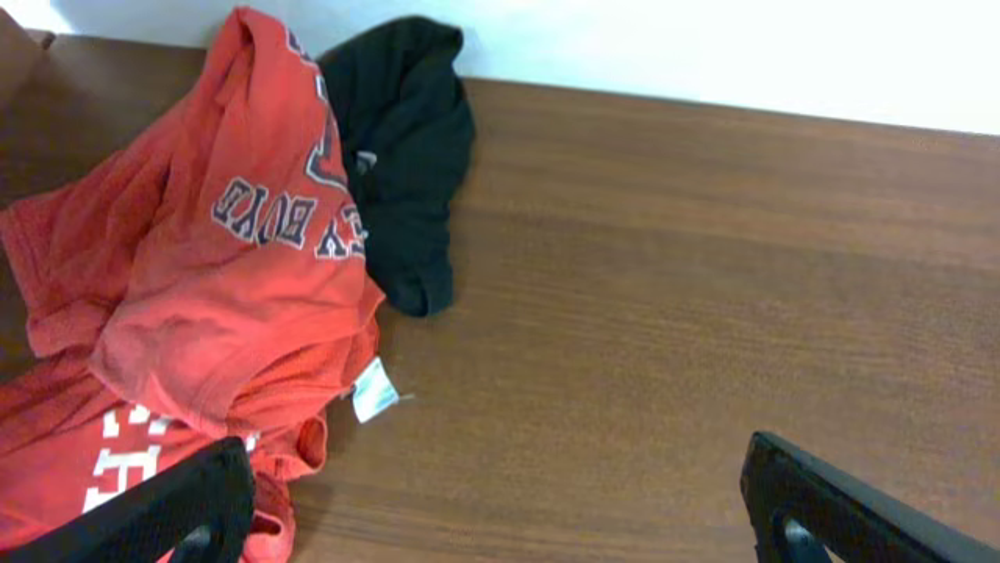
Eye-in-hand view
Q1. Could you tell me the width of the small white label at pixel [377, 396]? Tell me briefly.
A1. Looks like 2.8cm.

Q2. For this image, determine the depth of the black garment at pixel [394, 86]. Tell me briefly.
A2. 43.1cm or so.

Q3. How far away does the small white label at pixel [377, 396] sit from the point where this was shot? Tell me briefly.
A3. It's about 37.1cm away.

